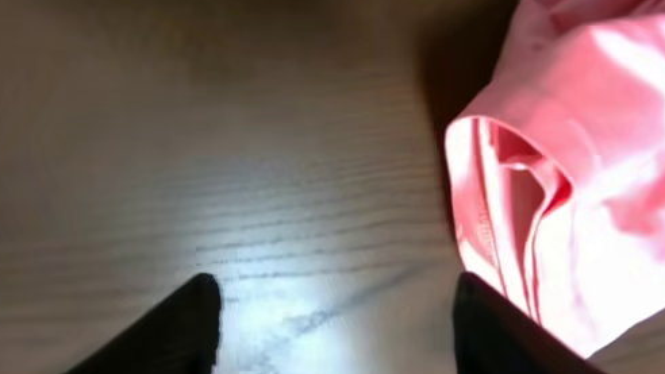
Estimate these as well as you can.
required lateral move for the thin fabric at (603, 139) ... Right.
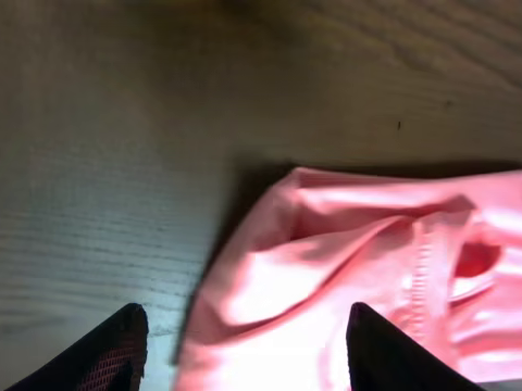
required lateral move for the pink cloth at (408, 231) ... Right.
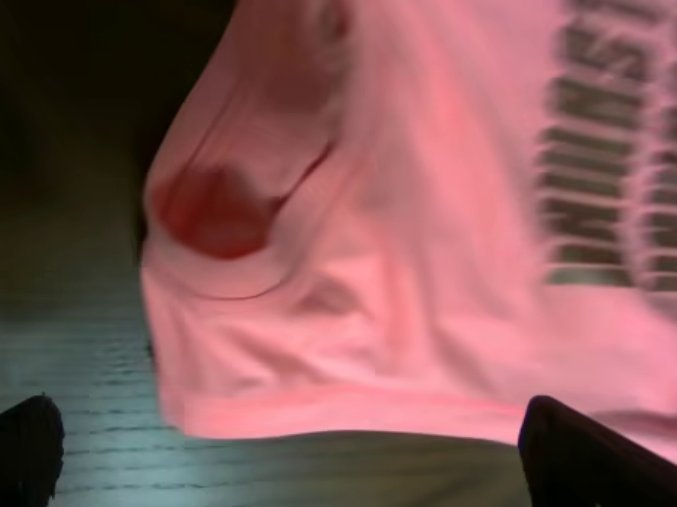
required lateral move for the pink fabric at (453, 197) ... Right.
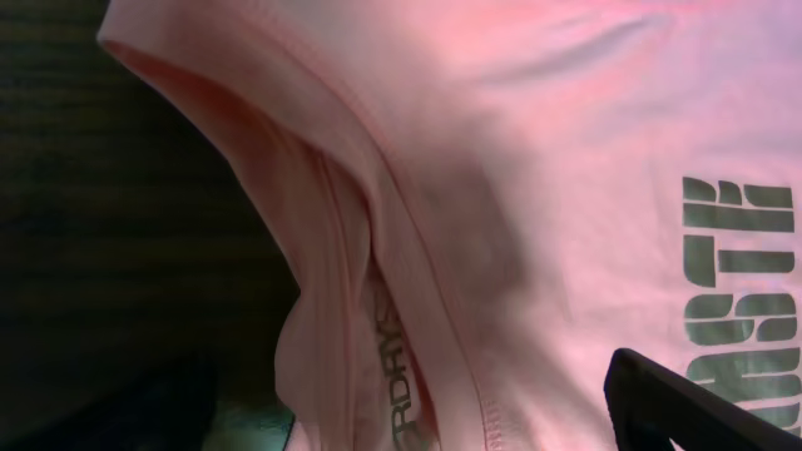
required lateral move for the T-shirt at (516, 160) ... Right.
